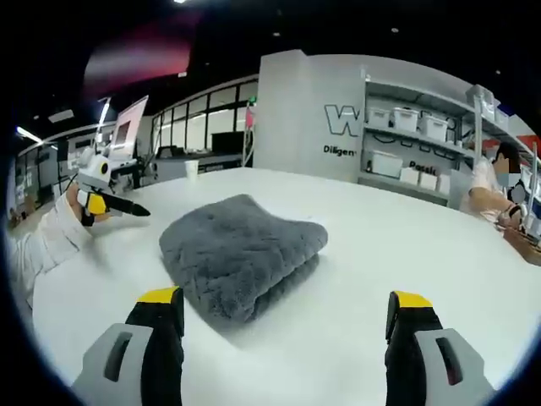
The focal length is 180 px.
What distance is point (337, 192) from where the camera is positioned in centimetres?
66.8

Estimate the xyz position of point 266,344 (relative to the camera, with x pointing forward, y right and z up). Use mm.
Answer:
(124, -12, -118)

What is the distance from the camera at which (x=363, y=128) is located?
1628mm

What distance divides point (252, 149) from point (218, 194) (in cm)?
238.6

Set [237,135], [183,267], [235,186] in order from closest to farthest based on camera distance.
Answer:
[183,267] → [235,186] → [237,135]

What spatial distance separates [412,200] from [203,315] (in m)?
0.891

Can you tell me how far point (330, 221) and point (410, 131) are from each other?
1.823m

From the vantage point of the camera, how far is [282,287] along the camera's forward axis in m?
0.198

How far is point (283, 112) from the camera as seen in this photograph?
100.82 inches

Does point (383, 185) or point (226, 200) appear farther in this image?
point (383, 185)

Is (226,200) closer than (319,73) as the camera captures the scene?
Yes

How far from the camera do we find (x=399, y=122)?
142.2 cm

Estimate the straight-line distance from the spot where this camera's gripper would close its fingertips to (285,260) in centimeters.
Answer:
5.0

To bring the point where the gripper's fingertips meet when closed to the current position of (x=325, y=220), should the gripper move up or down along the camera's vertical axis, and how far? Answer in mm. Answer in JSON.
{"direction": "up", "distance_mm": 33}

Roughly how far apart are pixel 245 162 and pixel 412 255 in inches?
111.50

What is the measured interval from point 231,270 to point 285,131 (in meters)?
2.822

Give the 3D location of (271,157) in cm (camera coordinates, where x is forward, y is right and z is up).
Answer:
(286.8, -15.2, 87.2)

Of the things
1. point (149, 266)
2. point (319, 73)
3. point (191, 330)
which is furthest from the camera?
point (319, 73)

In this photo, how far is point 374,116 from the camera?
1655 mm

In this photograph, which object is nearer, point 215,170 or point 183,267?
point 183,267

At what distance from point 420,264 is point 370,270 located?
113 mm

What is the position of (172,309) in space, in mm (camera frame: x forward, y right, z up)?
(69, -55, -51)

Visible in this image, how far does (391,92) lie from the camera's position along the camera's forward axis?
4.996 feet

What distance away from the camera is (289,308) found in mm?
167

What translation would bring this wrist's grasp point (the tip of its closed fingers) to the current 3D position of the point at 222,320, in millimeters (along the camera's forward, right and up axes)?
(12, -67, -50)

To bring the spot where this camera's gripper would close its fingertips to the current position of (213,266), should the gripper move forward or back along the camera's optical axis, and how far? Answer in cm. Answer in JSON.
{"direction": "forward", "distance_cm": 3.4}

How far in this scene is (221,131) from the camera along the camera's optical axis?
3.848 meters
